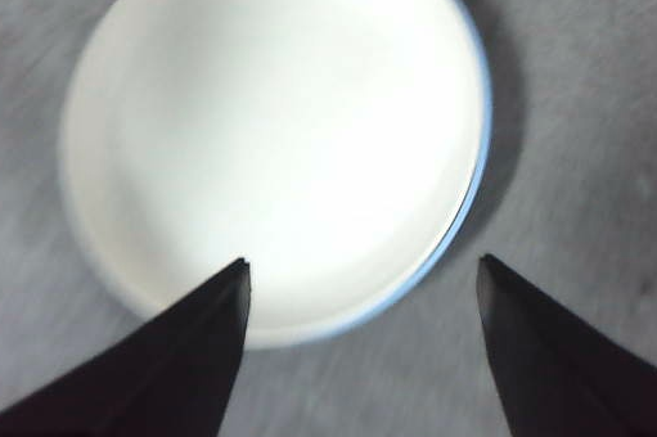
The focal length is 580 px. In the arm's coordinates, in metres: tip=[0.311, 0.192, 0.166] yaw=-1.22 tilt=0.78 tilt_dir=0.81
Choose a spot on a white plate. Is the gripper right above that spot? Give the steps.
White plate: pixel (277, 107)
Going straight down, the gripper lands at: (493, 302)
Offset right in the image ~ -0.099 m
Offset up in the image ~ 0.095 m
Image right, in the arm's axes = (cos(yaw), sin(yaw)) = (cos(-1.22), sin(-1.22)) = (0.344, -0.939)
Image up, in the arm's axes = (-sin(yaw), cos(yaw)) = (0.939, 0.344)
Move = offset right * image right + offset up * image up = -0.099 * (0.344, -0.939) + 0.095 * (0.939, 0.344) = (0.055, 0.126) m
Target = tip + move = (0.311, 0.192) + (0.055, 0.126) = (0.366, 0.318) m
Distance to move = sqrt(0.055**2 + 0.126**2) = 0.137 m
Lined up (within 0.02 m)? 0.137 >= 0.02, so no
